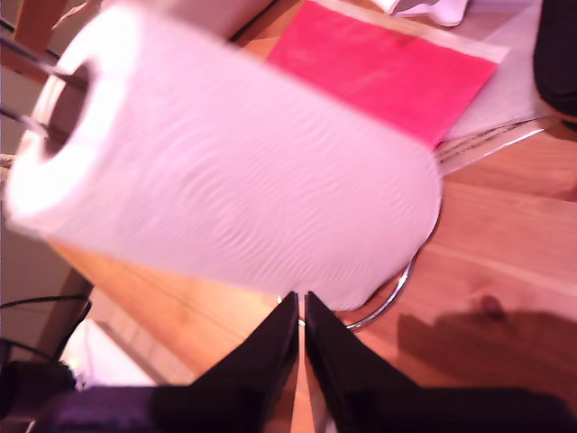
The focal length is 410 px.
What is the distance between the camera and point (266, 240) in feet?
0.63

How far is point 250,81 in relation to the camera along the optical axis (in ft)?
0.55

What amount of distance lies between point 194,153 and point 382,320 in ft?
0.64

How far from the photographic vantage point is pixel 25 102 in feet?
5.08

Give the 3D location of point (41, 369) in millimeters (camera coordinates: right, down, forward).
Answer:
(-280, 166, 451)

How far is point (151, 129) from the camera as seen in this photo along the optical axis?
0.479 ft

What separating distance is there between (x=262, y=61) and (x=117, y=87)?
370mm

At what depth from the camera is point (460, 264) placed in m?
0.27

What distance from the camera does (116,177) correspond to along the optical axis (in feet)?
0.48

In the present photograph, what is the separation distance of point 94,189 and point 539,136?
264mm

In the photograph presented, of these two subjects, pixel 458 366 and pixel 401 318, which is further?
pixel 401 318

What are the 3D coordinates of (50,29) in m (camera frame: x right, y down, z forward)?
(-0.413, -0.320, 0.689)

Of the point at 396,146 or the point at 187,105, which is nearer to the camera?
the point at 187,105

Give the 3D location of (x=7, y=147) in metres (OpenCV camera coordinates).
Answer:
(-1.087, -0.270, 1.549)

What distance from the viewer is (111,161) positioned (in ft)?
0.47

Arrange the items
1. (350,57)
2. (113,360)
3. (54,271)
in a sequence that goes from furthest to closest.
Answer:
(54,271)
(113,360)
(350,57)

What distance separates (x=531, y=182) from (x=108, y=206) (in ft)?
0.81

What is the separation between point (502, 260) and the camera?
256 mm

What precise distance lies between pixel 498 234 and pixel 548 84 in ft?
0.30

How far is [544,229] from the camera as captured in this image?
0.813 feet

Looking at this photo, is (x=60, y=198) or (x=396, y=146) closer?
(x=60, y=198)

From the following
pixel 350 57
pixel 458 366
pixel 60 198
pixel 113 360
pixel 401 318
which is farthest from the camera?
pixel 113 360
